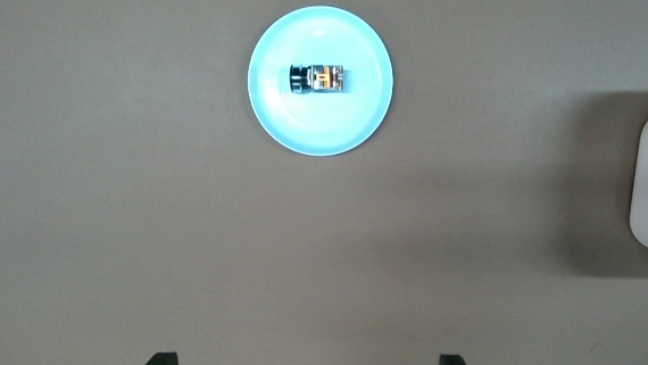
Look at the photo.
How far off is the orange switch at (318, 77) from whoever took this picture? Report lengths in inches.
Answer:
21.4 in.
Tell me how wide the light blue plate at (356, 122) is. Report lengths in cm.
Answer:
Maybe 18.7 cm.
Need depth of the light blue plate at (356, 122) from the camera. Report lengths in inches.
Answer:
Roughly 22.9 in from the viewpoint.
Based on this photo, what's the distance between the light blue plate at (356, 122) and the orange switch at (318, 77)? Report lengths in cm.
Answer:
7.7 cm or so.
